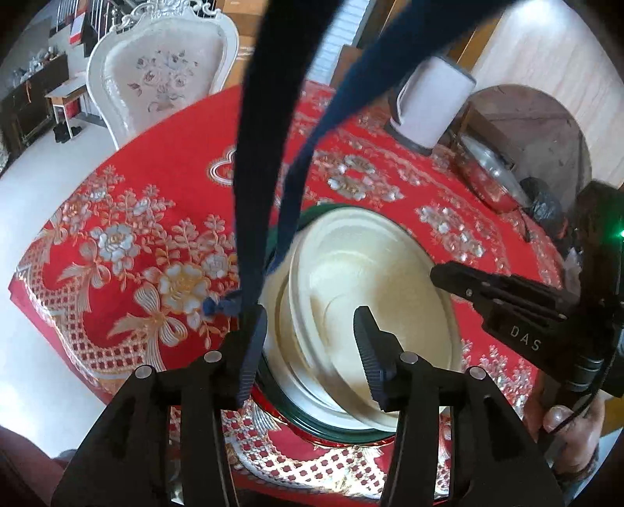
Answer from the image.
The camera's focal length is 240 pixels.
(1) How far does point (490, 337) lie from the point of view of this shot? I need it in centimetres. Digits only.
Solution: 26.7
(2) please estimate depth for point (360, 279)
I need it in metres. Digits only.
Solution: 0.184
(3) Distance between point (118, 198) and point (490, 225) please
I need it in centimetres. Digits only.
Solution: 68.9
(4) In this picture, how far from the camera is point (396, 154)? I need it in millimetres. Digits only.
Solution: 449
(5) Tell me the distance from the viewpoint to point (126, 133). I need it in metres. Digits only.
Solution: 0.507
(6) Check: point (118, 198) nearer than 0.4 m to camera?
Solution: Yes.
